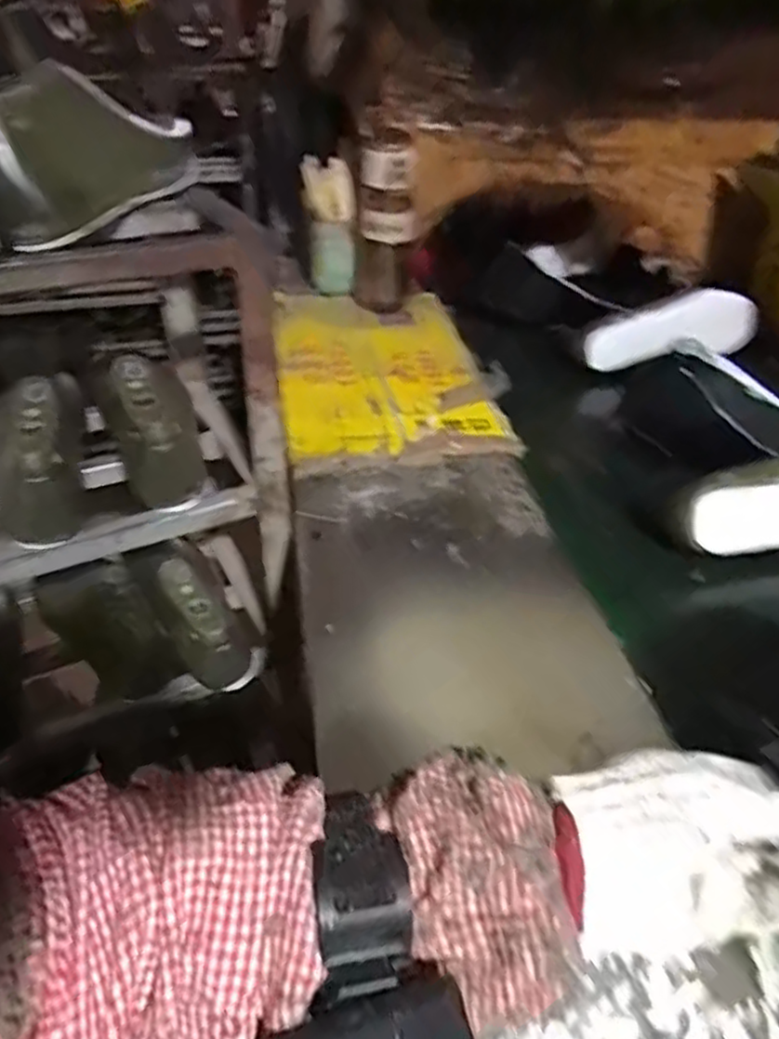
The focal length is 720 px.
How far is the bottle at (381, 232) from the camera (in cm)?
94.9
